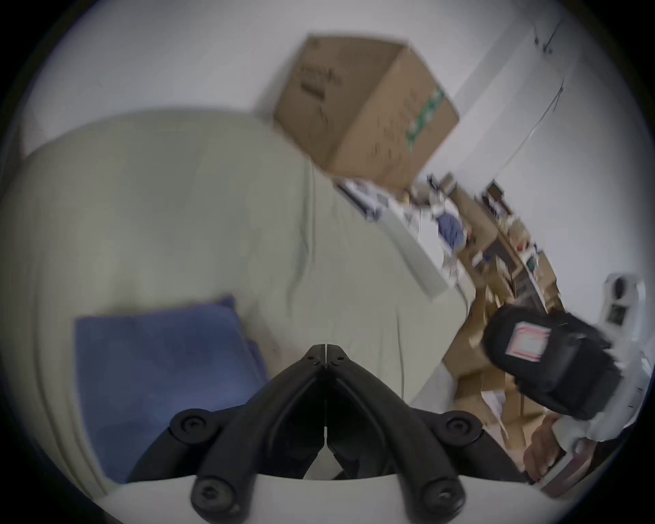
Does the point at (297, 320) appear closer to the camera than the point at (428, 293) in this picture?
Answer: Yes.
Give me the range from the camera to the point at (447, 281). I need it in meters.
Answer: About 0.423 m.
Give the 3D distance separating the point at (224, 288) and the point at (333, 227). I need it in meters.
Answer: 0.269 m or so.
Distance of the point at (447, 281) relative to the point at (467, 126), in meters?
Answer: ~2.050 m
The point at (467, 126): how much farther than the point at (333, 227), in meters?
Answer: The point at (467, 126) is farther by 0.890 m.
Which one is farther, camera-wise: the point at (433, 182) or the point at (224, 288)?
Answer: It would be the point at (433, 182).
